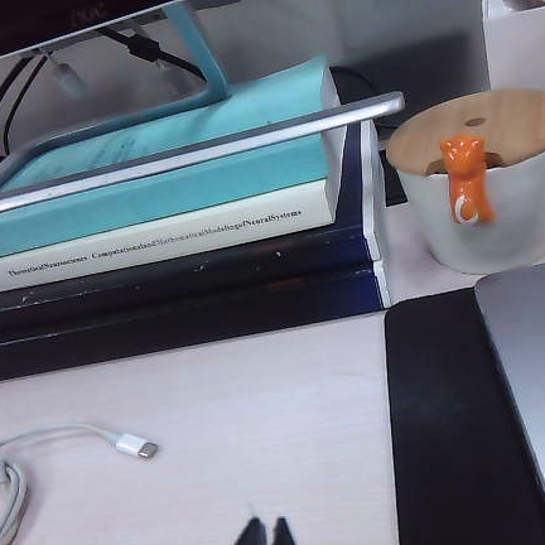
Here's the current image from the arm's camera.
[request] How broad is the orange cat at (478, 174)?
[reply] 17 mm
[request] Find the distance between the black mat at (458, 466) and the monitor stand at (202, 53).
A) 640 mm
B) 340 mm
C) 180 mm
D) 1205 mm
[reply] B)
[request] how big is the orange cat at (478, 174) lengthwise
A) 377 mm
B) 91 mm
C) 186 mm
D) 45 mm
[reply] D)
